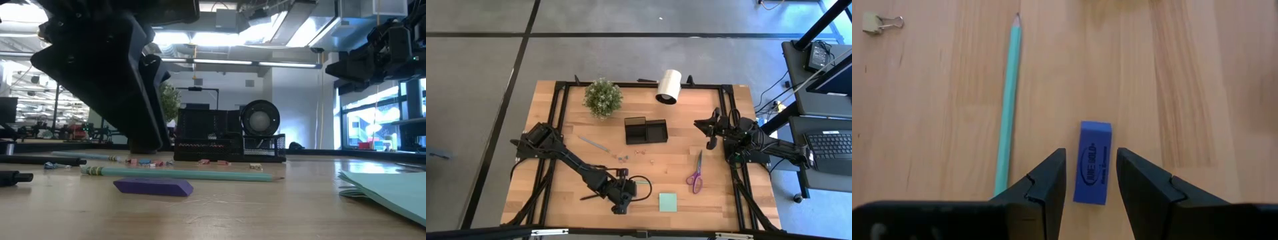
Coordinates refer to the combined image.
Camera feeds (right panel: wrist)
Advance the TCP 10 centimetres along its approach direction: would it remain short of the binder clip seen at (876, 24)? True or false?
False.
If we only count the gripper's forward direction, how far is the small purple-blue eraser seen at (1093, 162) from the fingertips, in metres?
Approx. 0.023 metres.
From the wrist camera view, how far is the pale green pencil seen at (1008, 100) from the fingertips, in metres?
About 0.072 metres from the pale green pencil seen at (1008, 100).
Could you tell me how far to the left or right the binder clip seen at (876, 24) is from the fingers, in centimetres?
Looks like 15.0 centimetres left.
